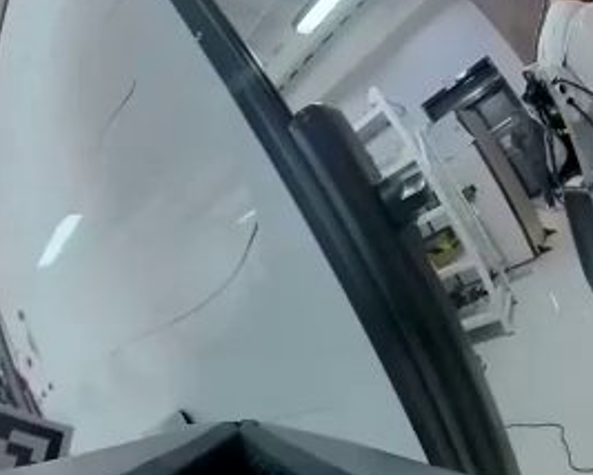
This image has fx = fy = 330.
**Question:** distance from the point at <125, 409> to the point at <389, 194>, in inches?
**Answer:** 18.8 in.

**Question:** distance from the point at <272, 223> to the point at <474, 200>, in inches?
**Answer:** 202.8 in.

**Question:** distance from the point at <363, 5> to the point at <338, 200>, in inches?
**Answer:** 186.8 in.

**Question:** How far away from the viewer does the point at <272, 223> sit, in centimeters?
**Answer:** 21.6 cm.

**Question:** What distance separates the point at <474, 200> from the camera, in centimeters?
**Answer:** 464.6 cm.

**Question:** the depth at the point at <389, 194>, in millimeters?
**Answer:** 170 mm.

